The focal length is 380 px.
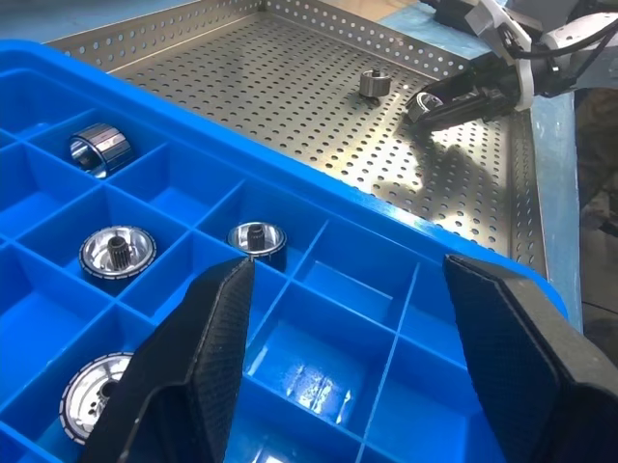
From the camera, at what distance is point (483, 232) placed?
12.32 inches

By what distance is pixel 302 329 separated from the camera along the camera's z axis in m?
0.198

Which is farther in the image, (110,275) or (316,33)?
(316,33)

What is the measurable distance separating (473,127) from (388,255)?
12.45 inches

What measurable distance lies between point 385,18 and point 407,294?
0.647m

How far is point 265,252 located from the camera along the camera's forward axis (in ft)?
0.664

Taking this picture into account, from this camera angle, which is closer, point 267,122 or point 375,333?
point 375,333

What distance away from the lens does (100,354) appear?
0.515 ft

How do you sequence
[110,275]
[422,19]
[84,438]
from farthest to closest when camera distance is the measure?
[422,19] → [110,275] → [84,438]

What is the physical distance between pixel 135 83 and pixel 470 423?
0.381 meters

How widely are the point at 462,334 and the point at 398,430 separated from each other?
0.349ft

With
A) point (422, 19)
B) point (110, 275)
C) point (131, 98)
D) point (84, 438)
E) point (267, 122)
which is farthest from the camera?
point (422, 19)

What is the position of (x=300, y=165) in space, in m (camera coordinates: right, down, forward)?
(-0.005, -0.039, 0.214)

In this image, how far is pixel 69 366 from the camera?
142 mm

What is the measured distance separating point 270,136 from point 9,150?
19.4 centimetres

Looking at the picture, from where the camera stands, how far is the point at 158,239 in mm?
201

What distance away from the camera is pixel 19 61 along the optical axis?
0.234 m

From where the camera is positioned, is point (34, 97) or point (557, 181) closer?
point (34, 97)

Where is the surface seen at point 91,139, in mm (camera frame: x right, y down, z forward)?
(-128, -55, 220)

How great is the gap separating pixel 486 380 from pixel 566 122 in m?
0.593

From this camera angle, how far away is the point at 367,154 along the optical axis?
0.355 metres

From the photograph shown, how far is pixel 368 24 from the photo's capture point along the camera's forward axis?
533 mm

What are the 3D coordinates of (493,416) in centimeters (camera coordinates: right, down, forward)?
(3.7, 3.6, 7.5)
